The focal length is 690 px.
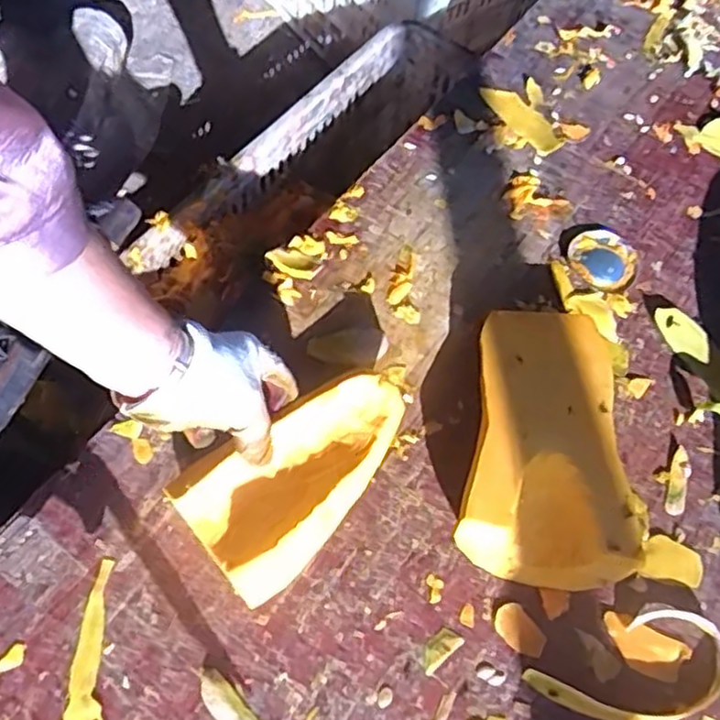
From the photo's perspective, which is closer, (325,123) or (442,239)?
(442,239)

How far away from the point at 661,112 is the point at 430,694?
2.072ft

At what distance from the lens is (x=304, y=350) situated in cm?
57.3

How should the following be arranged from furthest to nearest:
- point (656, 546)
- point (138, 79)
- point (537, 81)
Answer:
point (138, 79) → point (537, 81) → point (656, 546)

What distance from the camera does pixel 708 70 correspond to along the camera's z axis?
77.3 cm

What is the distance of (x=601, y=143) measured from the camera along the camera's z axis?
0.712 meters

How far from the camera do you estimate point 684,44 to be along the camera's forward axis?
2.616ft

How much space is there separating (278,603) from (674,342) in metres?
0.397

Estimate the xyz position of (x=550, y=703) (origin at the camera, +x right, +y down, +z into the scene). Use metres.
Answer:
(0.128, 0.232, 0.466)

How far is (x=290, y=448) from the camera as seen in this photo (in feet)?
1.635

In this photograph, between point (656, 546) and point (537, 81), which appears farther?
point (537, 81)

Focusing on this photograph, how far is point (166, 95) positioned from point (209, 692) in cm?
105.5

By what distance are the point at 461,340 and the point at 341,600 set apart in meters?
0.235

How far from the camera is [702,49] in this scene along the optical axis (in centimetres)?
79.8

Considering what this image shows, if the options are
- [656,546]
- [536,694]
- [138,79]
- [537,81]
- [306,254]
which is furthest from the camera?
[138,79]

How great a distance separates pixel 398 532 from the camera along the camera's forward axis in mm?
509

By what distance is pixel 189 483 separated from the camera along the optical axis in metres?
0.471

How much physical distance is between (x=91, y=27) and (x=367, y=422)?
3.220 ft

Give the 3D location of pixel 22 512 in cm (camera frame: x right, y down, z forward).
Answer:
(-24.5, 11.1, 50.0)

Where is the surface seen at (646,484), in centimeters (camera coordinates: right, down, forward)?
(22.5, 9.8, 54.3)

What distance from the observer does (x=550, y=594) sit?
1.617 ft

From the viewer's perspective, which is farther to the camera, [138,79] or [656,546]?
[138,79]

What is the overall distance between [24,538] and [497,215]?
48.3 centimetres
